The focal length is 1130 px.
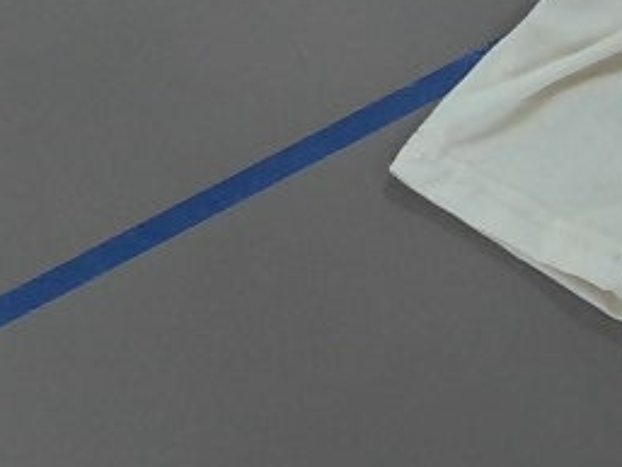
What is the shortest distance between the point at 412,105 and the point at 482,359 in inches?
3.74

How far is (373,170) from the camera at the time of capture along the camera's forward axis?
16.35 inches

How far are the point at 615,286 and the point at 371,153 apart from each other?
0.319 feet

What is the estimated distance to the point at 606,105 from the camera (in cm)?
42.1

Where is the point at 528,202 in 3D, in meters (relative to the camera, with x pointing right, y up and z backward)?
(0.078, 0.012, -0.415)

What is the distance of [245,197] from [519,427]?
0.406 ft

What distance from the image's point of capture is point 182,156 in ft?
1.342

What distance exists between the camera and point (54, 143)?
15.96 inches

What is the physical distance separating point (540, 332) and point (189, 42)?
16.5 centimetres

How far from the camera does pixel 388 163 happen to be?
16.39 inches

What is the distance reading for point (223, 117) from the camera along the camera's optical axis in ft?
1.355

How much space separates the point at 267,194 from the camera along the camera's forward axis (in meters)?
0.410

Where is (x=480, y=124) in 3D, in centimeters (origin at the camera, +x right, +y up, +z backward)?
(6.2, 4.0, -41.7)

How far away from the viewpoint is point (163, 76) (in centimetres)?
41.3

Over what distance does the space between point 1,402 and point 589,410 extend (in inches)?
8.03

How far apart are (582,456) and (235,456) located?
0.390 ft

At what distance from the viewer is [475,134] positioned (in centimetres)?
41.6

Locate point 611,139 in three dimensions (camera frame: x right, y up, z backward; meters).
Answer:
(0.109, 0.035, -0.420)
